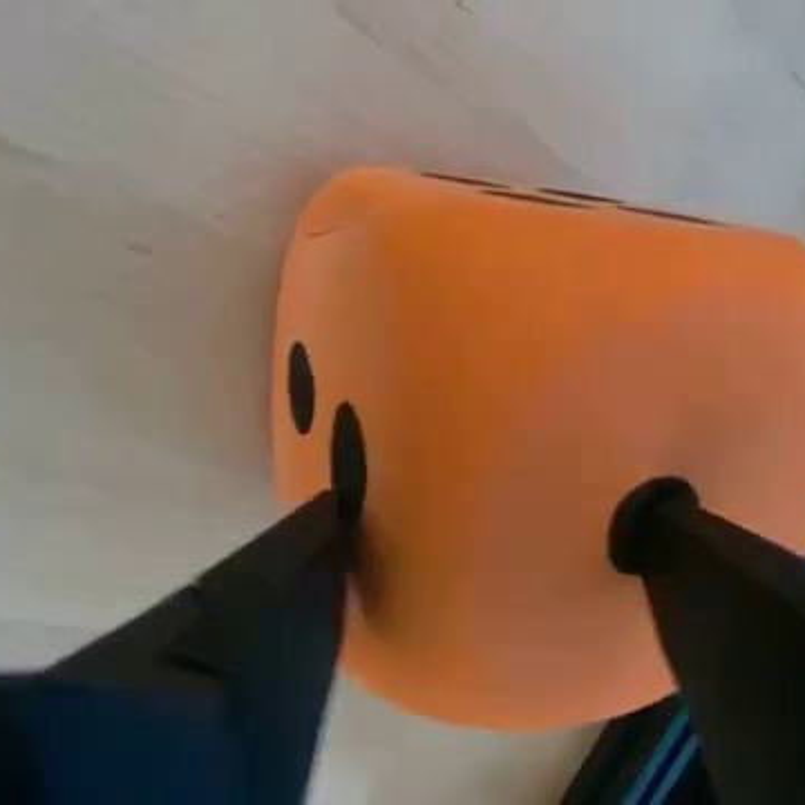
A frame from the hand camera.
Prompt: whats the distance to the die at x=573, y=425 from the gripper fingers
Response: 26 millimetres

